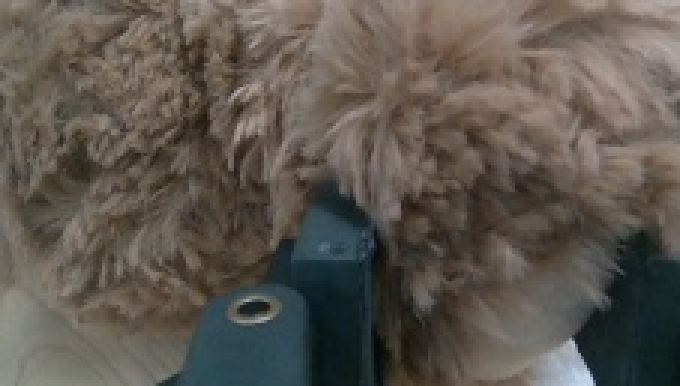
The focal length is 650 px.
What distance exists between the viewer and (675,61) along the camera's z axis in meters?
0.079

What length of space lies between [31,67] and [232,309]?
0.268ft

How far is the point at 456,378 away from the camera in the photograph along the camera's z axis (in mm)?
87

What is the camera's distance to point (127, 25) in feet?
0.413

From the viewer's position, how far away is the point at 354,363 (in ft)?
0.257

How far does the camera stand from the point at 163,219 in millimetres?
120

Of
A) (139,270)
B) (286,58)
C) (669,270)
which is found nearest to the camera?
(669,270)

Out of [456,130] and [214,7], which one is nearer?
[456,130]

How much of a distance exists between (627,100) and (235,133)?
58 mm

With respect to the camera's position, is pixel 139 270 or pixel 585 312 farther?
pixel 139 270

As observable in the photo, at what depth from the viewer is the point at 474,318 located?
0.274 ft

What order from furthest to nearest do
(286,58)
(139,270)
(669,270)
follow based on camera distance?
(139,270), (286,58), (669,270)

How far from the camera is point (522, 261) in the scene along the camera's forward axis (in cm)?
8.0

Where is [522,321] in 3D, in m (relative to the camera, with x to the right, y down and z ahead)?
(0.024, 0.017, 0.082)

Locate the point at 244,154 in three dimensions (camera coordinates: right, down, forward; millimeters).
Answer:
(-15, -6, 105)

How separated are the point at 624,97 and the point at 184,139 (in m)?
0.074

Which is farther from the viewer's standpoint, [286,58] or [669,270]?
[286,58]

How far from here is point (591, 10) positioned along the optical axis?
0.081 m

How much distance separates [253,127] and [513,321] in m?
0.047

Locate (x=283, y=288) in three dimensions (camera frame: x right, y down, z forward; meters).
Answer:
(-0.006, 0.011, 0.076)

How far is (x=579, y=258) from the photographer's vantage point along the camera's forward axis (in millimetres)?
80

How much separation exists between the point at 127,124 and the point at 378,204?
5.7 cm
